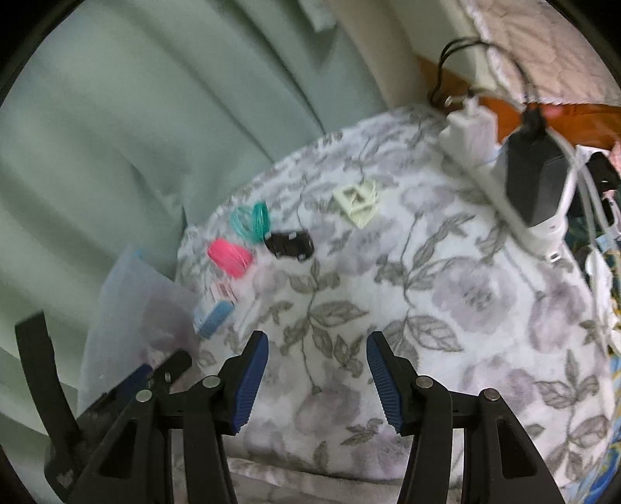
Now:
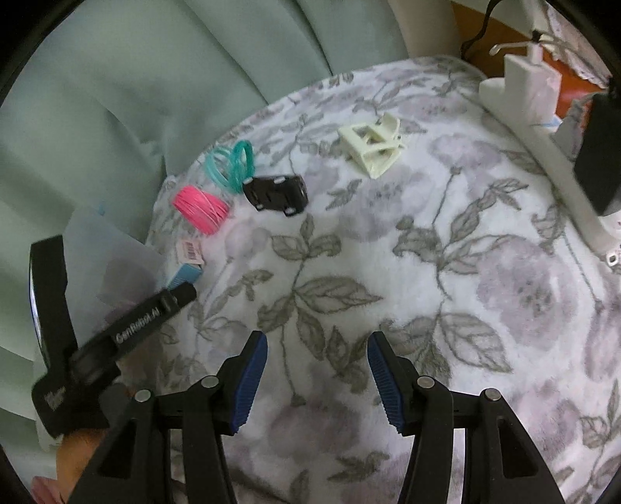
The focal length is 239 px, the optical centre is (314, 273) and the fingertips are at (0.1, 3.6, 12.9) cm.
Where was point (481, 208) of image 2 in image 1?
[436, 241]
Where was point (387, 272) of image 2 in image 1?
[371, 294]
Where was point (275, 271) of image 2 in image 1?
[294, 301]
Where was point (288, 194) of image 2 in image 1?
[299, 245]
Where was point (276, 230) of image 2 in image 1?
[292, 271]
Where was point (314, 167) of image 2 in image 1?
[317, 222]
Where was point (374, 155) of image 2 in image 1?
[359, 211]
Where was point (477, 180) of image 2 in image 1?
[434, 219]
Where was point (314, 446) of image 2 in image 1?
[330, 421]
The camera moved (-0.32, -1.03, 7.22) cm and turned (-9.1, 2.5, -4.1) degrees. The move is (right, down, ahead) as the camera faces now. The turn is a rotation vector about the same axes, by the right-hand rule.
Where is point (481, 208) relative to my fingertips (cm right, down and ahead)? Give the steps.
Match in image 1: (436, 241)
Lens distortion: too large to triangulate
Depth ≈ 12.4 cm
Right of the camera ≈ 10.9 cm
Down from the camera ≈ -4.2 cm
Offset = (right, down, depth) − fingertips = (10.9, -4.2, 12.4) − (0.1, 3.6, 12.9) = (10.8, -7.8, -0.5) cm
If I closed now, would that point be between the fingertips? no
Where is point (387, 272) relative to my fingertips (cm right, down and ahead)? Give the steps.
Match in image 1: (371, 294)
Lens distortion: small
Corrected for the turn = (371, 294) rotated by (9.1, -2.5, 4.1) degrees = (360, 260)
Disparity in x = 360 − 387 = -27 px
Pixels from centre = 360 − 314 = 46 px
Depth = (focal length × move right − pixels from centre × move ahead) ÷ disparity = (239 × (-0.32) − 46 × 7.22) ÷ (-27) = (-76.48 − 332.12) ÷ (-27) = -408.6 ÷ (-27) = 15.1 cm
Right of the camera = (x − centre x) × depth ÷ focal length = (387 − 314) × 15.1 ÷ 239 = 4.6 cm
Down from the camera = (y − centre y) × depth ÷ focal length = (272 − 273) × 15.1 ÷ 239 = -0.1 cm
Offset = (right, down, depth) − fingertips = (4.6, -0.1, 15.1) − (0.1, 3.6, 12.9) = (4.5, -3.7, 2.2) cm
If I closed now, would that point be between the fingertips? no
